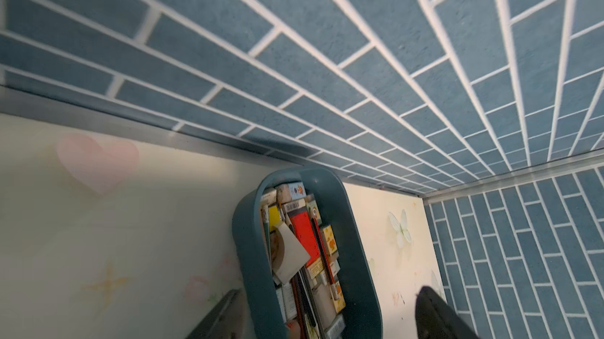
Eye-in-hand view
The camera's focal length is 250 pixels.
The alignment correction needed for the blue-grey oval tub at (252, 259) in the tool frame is 7.7 cm to the left and 11.2 cm down.
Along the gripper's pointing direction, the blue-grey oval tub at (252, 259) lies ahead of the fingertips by 11.2 cm.
